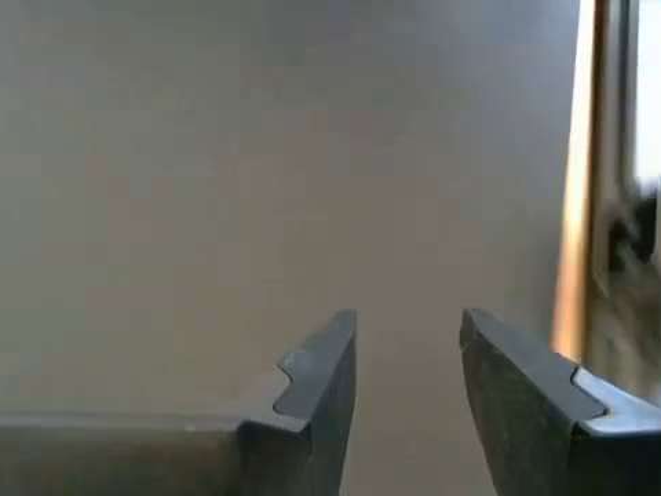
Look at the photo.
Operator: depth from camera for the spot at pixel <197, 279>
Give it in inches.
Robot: 9.5 in.
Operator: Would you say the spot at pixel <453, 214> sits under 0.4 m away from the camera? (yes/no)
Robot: Yes.
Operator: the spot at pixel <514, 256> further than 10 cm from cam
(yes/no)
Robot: Yes.
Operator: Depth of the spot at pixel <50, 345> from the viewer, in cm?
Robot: 23.5 cm.
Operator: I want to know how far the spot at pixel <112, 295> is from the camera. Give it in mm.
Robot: 241 mm.
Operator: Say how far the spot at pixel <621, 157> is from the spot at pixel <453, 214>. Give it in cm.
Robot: 10.2 cm.
